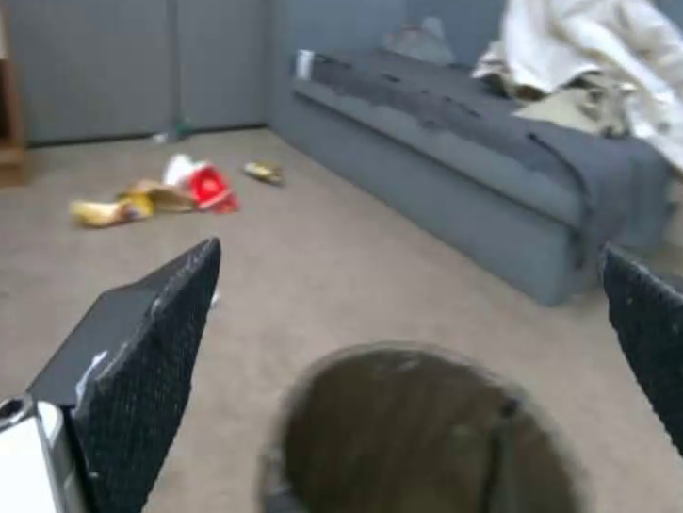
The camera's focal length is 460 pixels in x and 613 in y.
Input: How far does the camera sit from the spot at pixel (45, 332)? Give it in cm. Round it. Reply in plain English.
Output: The spot at pixel (45, 332) sits about 80 cm away.
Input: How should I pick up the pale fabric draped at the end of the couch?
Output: Pinch a loose fold and lift gently
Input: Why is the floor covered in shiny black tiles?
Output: It isn't; the floor looks like beige carpet
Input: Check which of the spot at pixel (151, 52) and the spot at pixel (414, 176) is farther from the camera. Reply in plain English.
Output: The farther one is the spot at pixel (151, 52).
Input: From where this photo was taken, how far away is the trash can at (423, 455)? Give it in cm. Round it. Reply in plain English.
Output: About 45 cm.
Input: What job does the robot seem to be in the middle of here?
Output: Probably picking up trash
